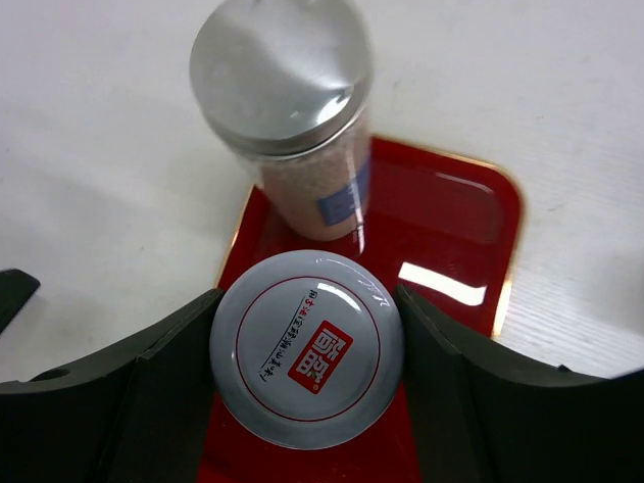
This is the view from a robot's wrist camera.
how about the silver-capped bottle at (281,73), is it farther than 0.25 meters from the camera
(yes/no)
Answer:
no
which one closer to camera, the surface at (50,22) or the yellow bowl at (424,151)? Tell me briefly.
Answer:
I don't see any yellow bowl in this image.
Do you see a red tray anywhere? (yes/no)
Answer:
yes
